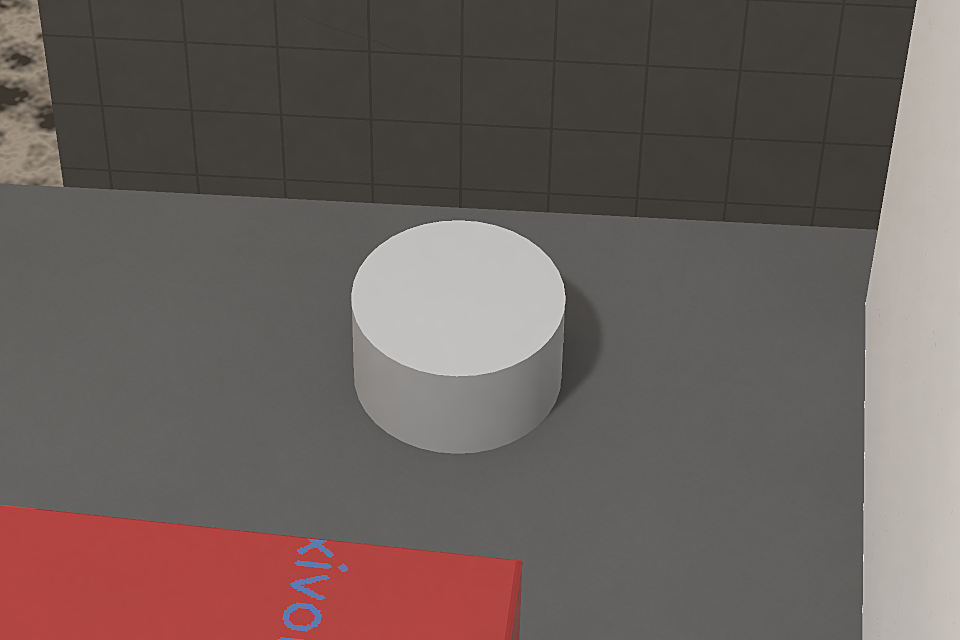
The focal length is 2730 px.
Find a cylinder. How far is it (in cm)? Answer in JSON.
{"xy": [458, 336], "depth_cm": 48.2}
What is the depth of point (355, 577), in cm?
36.6
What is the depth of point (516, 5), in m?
0.95
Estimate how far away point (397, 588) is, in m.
0.36
